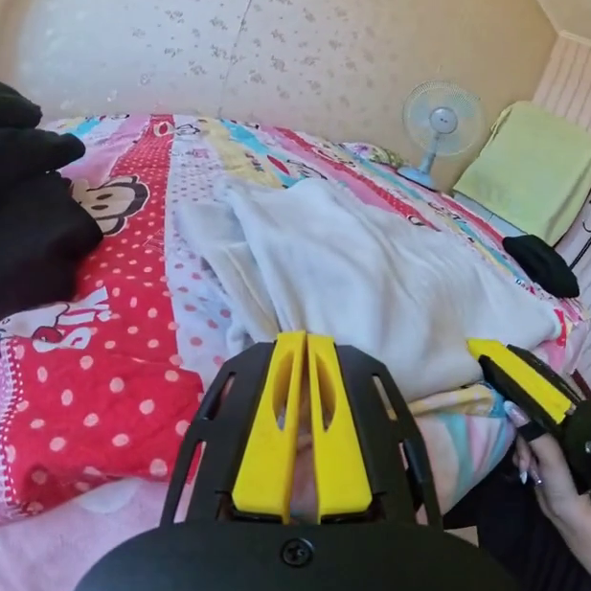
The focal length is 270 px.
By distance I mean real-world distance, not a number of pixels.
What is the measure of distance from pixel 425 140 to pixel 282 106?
0.810 meters

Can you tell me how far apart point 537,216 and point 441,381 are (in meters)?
2.264

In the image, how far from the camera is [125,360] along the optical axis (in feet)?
0.412

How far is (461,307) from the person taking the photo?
10.69 inches

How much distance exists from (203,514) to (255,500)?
1.4cm

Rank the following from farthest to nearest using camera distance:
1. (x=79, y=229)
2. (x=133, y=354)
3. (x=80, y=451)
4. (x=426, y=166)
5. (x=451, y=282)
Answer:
(x=426, y=166) → (x=451, y=282) → (x=79, y=229) → (x=133, y=354) → (x=80, y=451)

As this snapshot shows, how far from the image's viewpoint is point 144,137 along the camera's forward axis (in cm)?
69.0

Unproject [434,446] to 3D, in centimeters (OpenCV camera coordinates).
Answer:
(9.6, 10.1, 15.1)

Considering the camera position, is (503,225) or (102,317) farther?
(503,225)

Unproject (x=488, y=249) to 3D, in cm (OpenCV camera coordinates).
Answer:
(61.3, -17.1, 74.0)

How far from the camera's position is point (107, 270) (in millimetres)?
209

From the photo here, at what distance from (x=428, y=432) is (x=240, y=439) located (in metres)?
0.149

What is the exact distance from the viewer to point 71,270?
0.188m

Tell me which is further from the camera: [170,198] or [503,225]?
[503,225]

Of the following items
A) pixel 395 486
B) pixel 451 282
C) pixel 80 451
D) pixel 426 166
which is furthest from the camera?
pixel 426 166

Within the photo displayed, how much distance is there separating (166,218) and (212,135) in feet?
2.466

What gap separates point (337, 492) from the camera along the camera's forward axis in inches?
2.18

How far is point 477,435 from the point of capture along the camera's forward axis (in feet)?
0.549

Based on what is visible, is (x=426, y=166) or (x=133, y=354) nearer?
(x=133, y=354)

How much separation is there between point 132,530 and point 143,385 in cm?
7.0

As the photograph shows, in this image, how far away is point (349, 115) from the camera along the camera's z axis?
144.4 cm

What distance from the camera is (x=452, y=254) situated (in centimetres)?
37.4

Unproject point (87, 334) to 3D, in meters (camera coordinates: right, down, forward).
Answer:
(-0.140, 0.020, 0.150)
